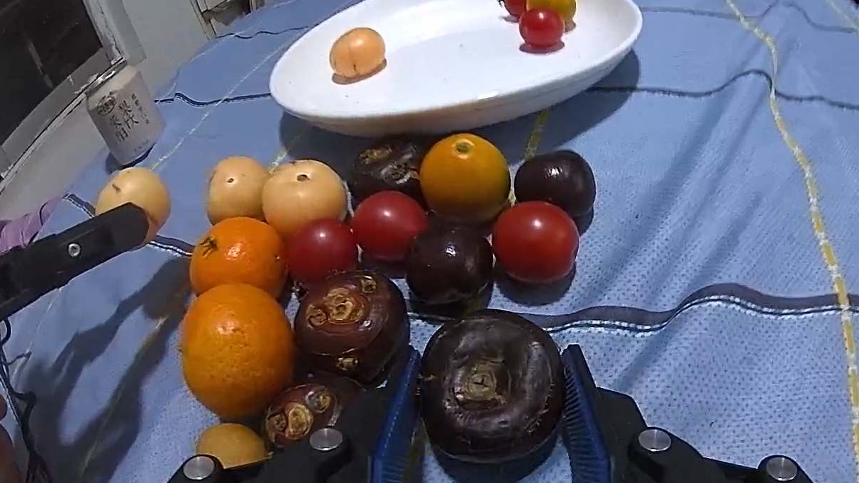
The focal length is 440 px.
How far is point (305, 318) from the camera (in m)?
0.139
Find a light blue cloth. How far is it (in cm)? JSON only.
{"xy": [704, 300], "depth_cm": 13.9}
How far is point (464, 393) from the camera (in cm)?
10.7
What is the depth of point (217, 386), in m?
0.111
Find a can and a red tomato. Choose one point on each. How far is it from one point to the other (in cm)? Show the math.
Can: at (136, 136), depth ≈ 29.5 cm
Red tomato: at (534, 235), depth ≈ 14.7 cm
Difference across the image ≈ 35.7 cm
Depth difference = 29.5 − 14.7 = 14.8 cm
Straight-line distance = √(difference across the image² + depth difference²) = √(35.7² + 14.8²) = 38.6 cm
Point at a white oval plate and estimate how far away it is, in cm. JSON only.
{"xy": [460, 69], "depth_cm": 27.2}
